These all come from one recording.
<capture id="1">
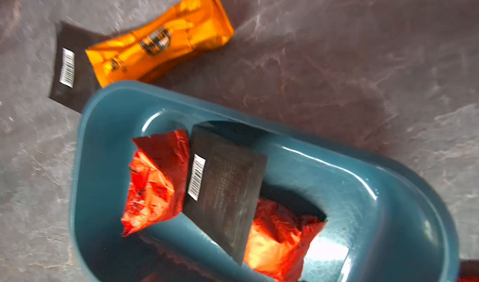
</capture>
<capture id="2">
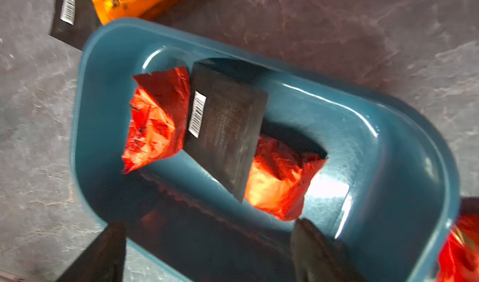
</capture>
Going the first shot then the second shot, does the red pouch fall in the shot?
no
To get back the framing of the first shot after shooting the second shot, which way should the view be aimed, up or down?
up
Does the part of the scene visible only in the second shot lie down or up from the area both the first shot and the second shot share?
down
